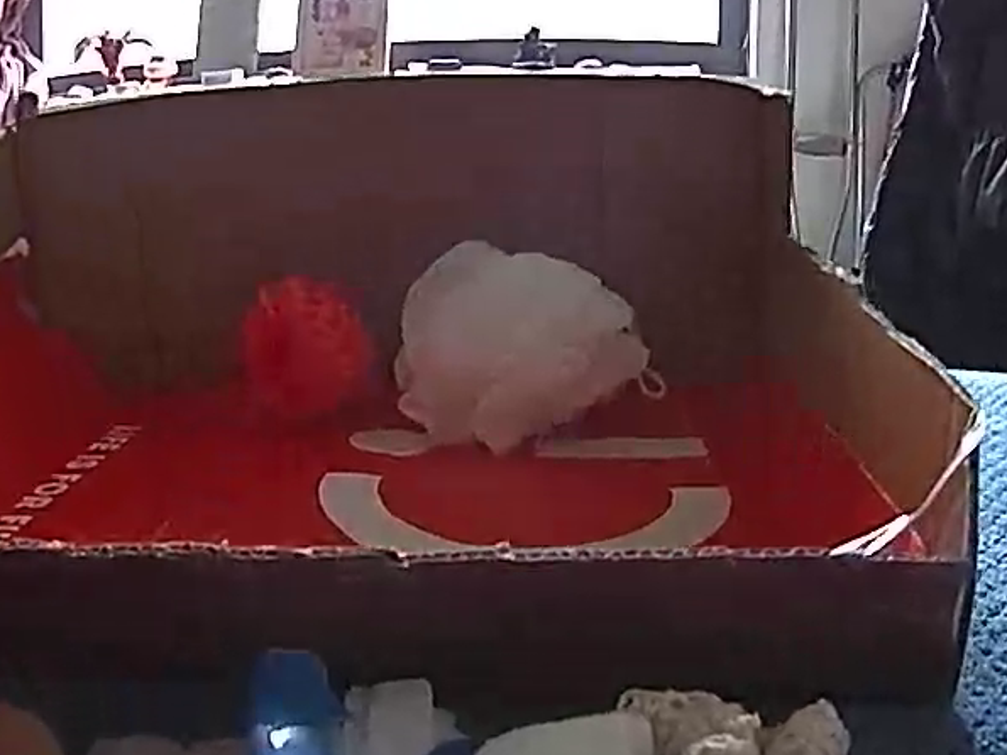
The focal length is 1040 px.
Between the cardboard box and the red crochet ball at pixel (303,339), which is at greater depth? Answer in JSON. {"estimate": "cardboard box"}
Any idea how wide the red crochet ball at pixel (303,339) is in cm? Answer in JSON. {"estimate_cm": 5}
